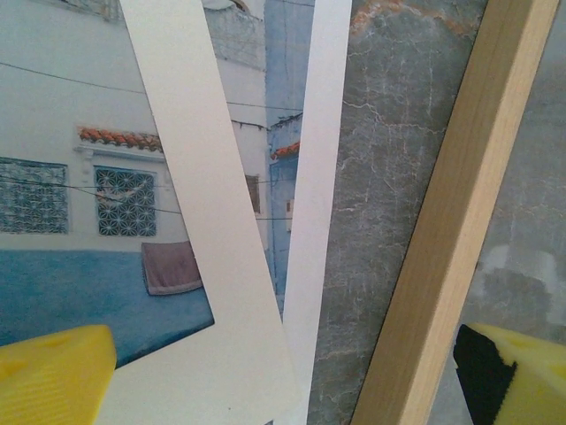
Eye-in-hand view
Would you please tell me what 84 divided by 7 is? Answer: 84 divided by 7 is 12.
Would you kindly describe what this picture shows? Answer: Two yellow gripper fingers are above a print of a white and blue building with a cream mat over it, beside a wooden bar on a grey, cracked-looking surface.
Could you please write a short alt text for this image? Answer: A gripper's view of a building print, a cream mat and a wooden bar on a grey surface.
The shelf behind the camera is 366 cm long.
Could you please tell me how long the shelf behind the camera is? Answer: The shelf is 366 cm long.
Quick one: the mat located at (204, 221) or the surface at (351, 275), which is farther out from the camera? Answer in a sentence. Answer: The surface at (351, 275) is farther.
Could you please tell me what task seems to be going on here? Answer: Framing a picture
